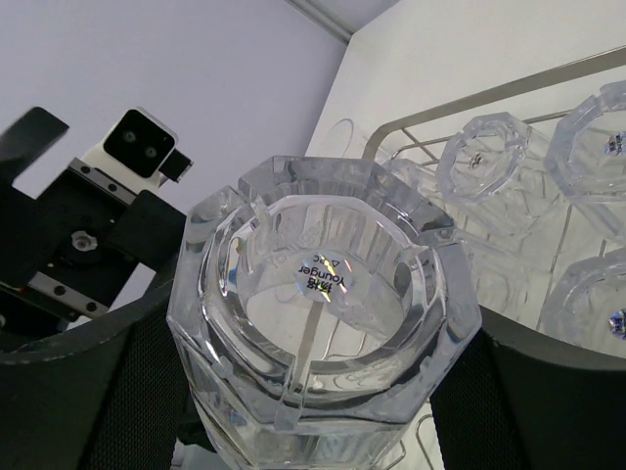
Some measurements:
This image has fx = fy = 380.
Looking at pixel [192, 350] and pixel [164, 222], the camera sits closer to pixel [192, 350].
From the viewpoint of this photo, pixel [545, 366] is 6.4 centimeters away.
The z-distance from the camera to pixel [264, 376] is 8.1 centimeters.
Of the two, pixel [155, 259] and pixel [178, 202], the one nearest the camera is pixel [155, 259].
